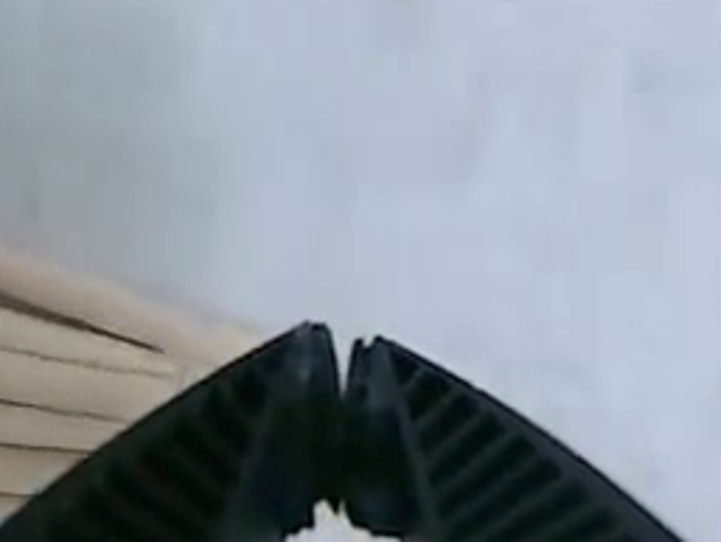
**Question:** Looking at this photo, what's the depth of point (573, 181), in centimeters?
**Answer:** 18.6cm

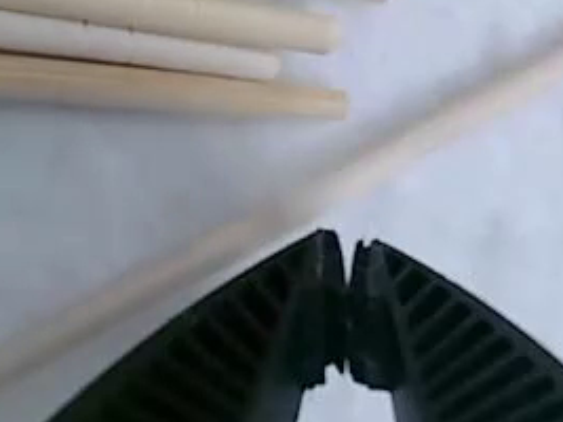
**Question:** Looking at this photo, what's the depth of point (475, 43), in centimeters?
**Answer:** 18.2cm

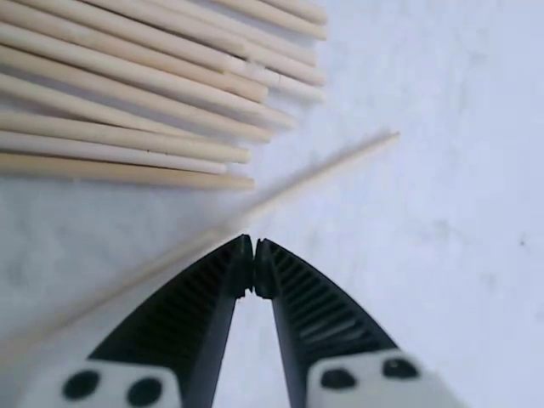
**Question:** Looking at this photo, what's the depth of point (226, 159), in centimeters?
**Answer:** 16.6cm

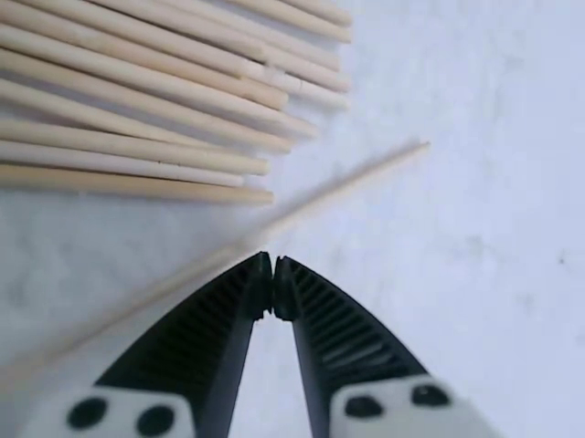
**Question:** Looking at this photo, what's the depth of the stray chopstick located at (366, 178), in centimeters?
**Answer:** 18.9cm

